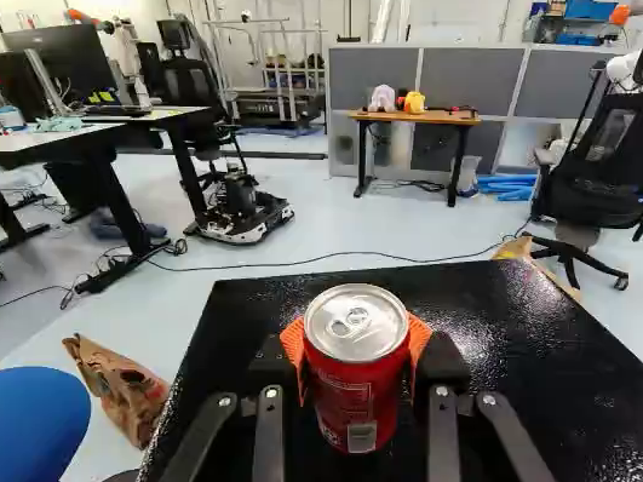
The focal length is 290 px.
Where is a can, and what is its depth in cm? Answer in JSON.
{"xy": [357, 327], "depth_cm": 15.3}
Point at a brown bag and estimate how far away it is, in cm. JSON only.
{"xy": [131, 391], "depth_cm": 82.6}
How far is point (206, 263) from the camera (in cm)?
184.1
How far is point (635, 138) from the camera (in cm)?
120.5
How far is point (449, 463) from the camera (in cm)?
9.7
